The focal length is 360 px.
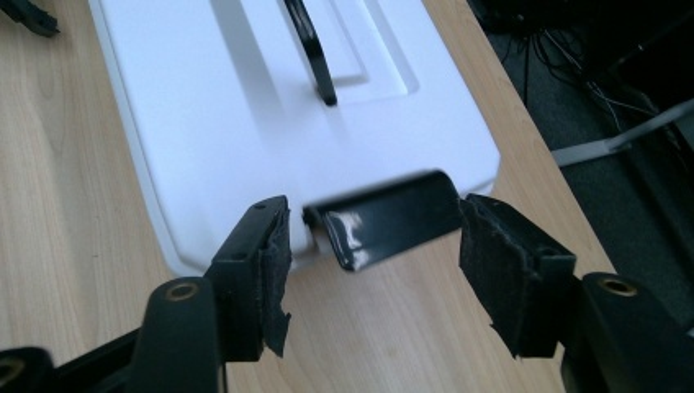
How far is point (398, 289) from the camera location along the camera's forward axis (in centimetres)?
30.6

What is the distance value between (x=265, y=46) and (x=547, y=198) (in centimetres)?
34.7

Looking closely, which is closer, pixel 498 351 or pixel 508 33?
pixel 498 351

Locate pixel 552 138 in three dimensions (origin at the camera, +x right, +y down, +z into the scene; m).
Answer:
(0.752, -0.211, 1.291)

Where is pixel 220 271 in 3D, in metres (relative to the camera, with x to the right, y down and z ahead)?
(-0.024, 0.014, 0.068)

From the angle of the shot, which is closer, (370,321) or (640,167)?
(370,321)

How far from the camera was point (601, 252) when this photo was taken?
392 millimetres

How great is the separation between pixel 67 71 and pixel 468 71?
0.392m

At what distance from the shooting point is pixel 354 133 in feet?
0.589

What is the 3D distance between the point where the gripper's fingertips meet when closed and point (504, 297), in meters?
0.045

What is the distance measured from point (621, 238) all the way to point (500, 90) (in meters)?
1.192

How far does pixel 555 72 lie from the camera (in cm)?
142.6

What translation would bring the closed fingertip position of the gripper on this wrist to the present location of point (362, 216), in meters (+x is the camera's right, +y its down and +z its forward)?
(-0.003, 0.001, 0.024)

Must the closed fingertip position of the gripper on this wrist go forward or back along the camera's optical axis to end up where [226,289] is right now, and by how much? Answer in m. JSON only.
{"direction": "back", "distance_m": 0.044}

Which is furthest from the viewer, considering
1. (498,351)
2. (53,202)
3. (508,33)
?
(508,33)

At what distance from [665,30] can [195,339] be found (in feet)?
5.565

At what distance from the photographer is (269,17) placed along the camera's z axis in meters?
0.186

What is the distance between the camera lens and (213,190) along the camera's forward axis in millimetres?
146

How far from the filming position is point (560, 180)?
1.334 feet

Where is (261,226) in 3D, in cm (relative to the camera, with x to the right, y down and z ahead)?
(-2.0, 0.7, 8.3)

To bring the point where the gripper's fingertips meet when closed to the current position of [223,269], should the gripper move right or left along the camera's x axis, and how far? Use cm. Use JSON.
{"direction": "left", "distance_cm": 3.2}

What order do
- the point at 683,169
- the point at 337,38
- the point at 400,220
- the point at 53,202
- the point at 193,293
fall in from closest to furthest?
the point at 193,293
the point at 400,220
the point at 337,38
the point at 53,202
the point at 683,169

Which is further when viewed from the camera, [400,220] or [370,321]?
[370,321]

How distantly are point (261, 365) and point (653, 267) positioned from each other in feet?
5.095

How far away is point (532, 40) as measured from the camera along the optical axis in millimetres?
1429

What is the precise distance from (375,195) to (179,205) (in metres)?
0.078

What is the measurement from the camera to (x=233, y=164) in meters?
0.155
